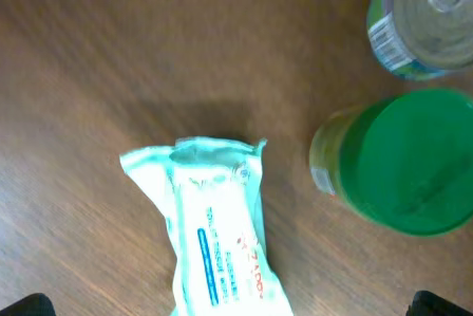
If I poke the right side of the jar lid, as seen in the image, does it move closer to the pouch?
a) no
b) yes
b)
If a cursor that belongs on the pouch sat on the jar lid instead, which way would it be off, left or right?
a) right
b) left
a)
